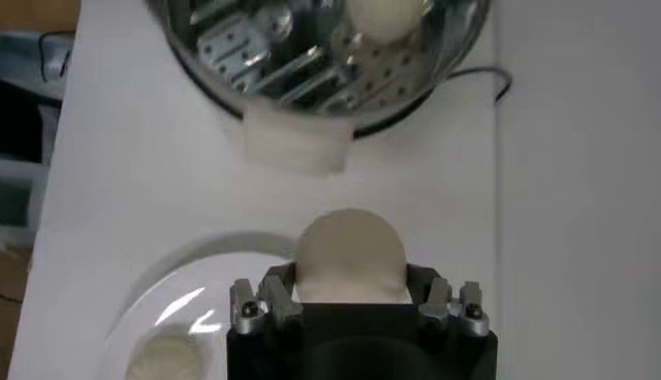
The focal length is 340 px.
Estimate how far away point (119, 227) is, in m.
0.41
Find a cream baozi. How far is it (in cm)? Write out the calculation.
Pixel: (350, 250)
Opposite edges: (294, 256), (405, 256)
Size in pixels = 405 - 294 = 111 px
Real size ≈ 7.5 cm
Depth = focal length * real size / size in pixels = 340 * 7.5 / 111 = 23.0 cm
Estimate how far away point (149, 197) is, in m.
0.42
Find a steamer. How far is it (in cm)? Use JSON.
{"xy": [311, 42], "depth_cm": 33.2}
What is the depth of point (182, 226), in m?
0.43
